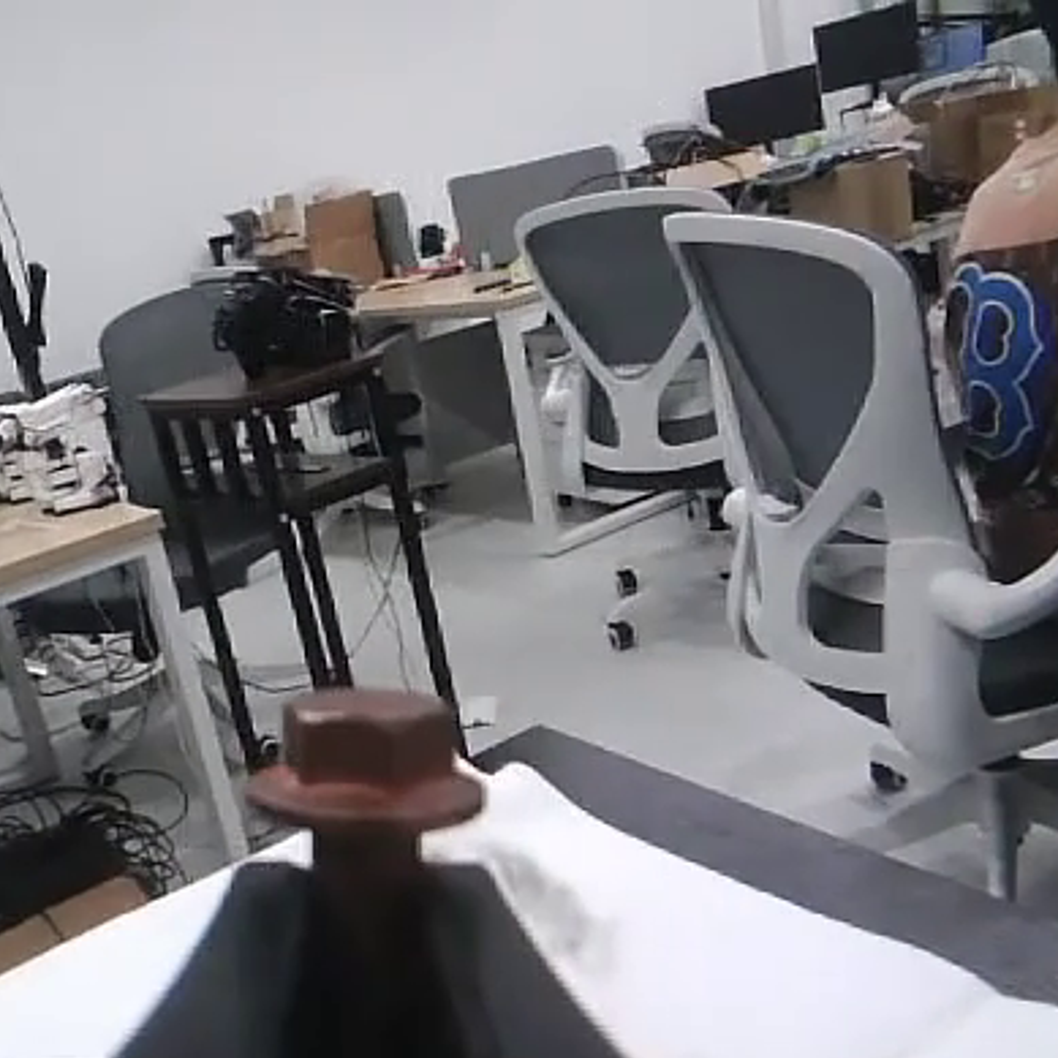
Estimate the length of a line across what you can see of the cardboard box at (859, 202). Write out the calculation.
Physical span ≈ 27.8 cm
Edges: (793, 209), (909, 197)
Span in the image = √((909 − 793)² + (209 − 197)²) = 117 px
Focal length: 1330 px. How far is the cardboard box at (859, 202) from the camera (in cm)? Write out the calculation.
Depth = focal length × physical span / span in the image = 1330 × 27.8 / 117 = 316.0 cm
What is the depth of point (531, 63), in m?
5.751
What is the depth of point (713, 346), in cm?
180.2
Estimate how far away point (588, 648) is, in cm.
311.2
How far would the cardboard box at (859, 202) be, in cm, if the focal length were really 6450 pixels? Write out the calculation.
Depth = focal length × physical span / span in the image = 6450 × 27.8 / 117 = 1532.6 cm
